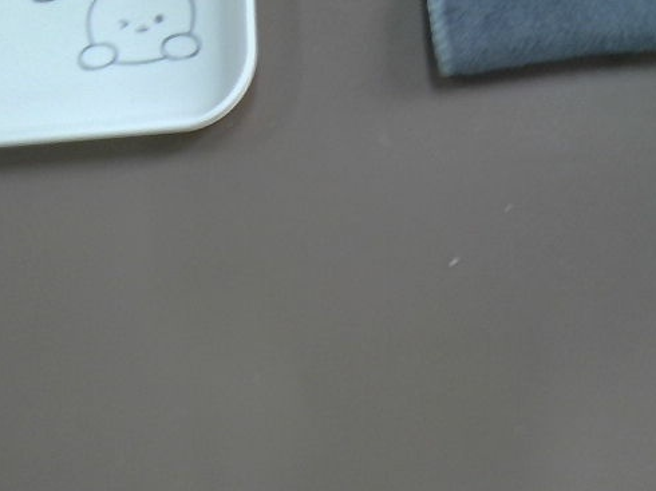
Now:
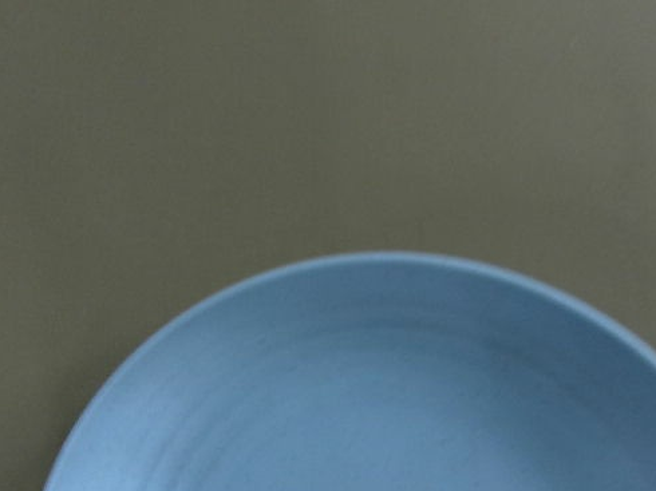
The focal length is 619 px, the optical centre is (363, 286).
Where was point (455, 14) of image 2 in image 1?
[47, 428]
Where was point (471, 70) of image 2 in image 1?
[54, 470]
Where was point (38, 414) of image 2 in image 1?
out of view
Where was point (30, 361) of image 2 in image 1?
out of view
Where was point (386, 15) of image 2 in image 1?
[4, 421]
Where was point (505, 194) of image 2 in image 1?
out of view
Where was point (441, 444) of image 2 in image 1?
out of view
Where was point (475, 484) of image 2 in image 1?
out of view
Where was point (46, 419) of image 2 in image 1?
out of view
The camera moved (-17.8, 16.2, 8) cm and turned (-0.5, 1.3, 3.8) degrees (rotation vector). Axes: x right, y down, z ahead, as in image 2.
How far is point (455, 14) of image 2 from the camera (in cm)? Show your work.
Match in image 1: (47, 428)
Lens distortion: small
Corrected for the turn = (47, 428) rotated by (0.5, -1.3, -3.8) degrees = (40, 445)
Parallax in y = 445 - 14 = 431 px
Pixels from centre = 445 - 286 = 159 px
Depth = (focal length * move down - pixels from centre * move ahead) / parallax = (619 * 16.2 - 159 * 8) / 431 = (10027.8 - 1272) / 431 = 8755.8 / 431 = 20.3 cm
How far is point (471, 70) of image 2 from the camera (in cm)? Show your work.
Match in image 1: (54, 470)
Lens distortion: small
Corrected for the turn = (54, 470) rotated by (0.5, -1.3, -3.8) degrees = (50, 487)
Parallax in x = 50 - 471 = -421 px
Pixels from centre = 50 - 363 = -313 px
Depth = (focal length * move right - pixels from centre * move ahead) / parallax = (619 * (-17.8) - (-313) * 8) / (-421) = (-11018.2 - (-2504)) / (-421) = -8514.2 / (-421) = 20.2 cm
